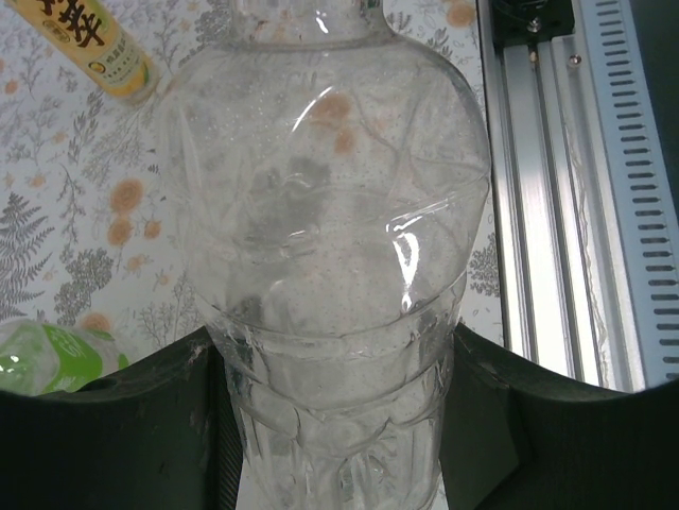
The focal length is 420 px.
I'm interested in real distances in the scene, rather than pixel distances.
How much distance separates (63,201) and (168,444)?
48.3cm

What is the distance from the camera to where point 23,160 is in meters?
0.497

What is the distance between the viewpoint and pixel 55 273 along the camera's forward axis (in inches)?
17.18

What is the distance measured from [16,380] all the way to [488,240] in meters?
0.360

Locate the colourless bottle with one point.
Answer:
[329, 213]

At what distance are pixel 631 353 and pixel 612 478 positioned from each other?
12.42 inches

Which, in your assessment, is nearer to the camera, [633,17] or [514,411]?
[514,411]

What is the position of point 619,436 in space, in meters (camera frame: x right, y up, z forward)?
(0.031, -0.020, 0.045)

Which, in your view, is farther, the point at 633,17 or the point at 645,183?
the point at 633,17

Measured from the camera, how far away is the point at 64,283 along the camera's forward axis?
430 millimetres

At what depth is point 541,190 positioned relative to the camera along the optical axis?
34.7 centimetres

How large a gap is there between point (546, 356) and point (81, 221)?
471mm

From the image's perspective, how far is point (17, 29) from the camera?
57.6 cm

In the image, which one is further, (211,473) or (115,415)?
(211,473)

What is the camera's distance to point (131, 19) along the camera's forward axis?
529mm

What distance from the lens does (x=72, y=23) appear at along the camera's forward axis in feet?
1.255

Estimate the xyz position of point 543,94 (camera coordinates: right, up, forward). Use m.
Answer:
(0.188, 0.146, 0.372)

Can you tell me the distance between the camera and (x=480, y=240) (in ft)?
1.138
